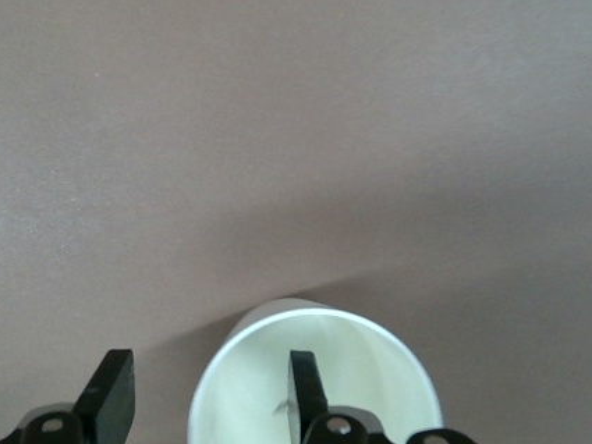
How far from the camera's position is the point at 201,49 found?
0.793 ft

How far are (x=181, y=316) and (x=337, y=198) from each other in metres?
0.09

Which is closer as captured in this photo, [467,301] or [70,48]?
[70,48]

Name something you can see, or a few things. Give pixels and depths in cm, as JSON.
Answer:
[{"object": "cup", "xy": [252, 412], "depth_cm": 23.9}]

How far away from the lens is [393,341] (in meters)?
0.17

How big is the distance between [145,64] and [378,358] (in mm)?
162

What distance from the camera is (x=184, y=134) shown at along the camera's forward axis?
0.24 meters

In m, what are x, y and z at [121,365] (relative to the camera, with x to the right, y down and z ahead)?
(-0.048, 0.040, 0.148)

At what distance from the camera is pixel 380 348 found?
202 millimetres

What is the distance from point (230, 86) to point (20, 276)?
12.9cm

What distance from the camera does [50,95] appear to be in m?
0.23

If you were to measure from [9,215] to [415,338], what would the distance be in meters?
0.19

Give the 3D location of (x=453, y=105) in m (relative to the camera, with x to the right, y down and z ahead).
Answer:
(0.073, -0.055, 0.256)

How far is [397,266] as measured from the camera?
0.833ft

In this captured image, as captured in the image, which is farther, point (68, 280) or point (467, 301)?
point (467, 301)

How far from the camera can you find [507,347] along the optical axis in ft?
0.85

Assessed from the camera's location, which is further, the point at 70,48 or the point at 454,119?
the point at 454,119

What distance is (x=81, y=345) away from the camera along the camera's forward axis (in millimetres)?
238
